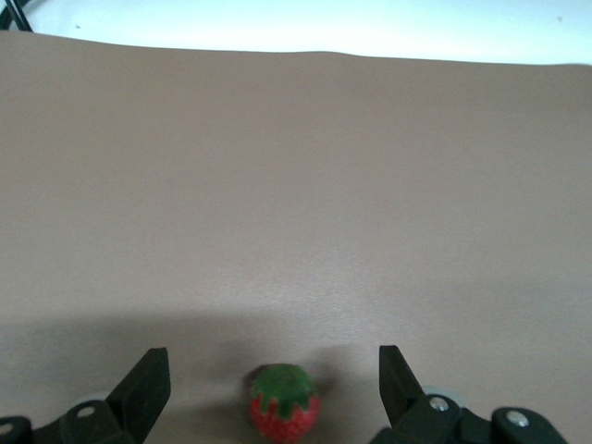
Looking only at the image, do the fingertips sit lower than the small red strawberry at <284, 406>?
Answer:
no
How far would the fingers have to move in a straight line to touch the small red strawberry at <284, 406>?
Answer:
2.2 cm
